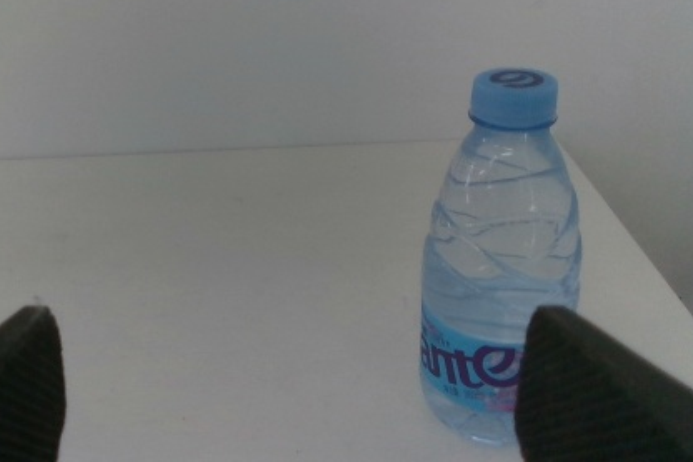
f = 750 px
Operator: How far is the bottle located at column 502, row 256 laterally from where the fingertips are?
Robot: 8.9 centimetres right, approximately.
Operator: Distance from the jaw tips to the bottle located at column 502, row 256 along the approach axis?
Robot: Still 16.1 centimetres.
